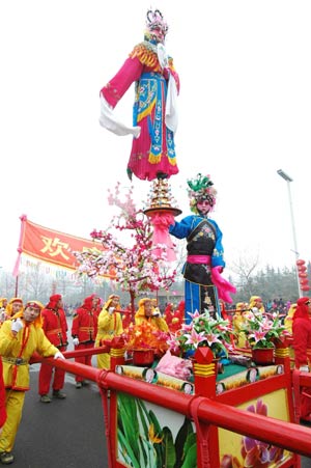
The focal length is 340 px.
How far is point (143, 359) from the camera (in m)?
3.086
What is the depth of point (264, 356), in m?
3.002
